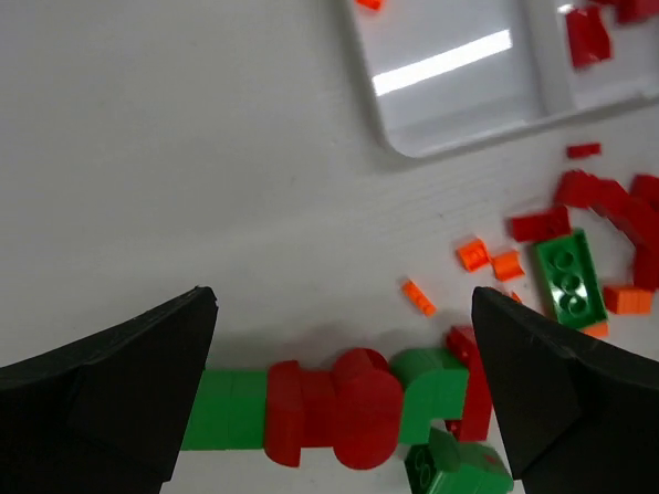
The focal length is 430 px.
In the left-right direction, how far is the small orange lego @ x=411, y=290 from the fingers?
1.6 inches right
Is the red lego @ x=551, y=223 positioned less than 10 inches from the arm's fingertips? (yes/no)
yes
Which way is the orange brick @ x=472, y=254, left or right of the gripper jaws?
right
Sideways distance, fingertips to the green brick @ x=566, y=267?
5.4 inches right
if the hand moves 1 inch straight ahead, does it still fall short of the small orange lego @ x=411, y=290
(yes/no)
yes
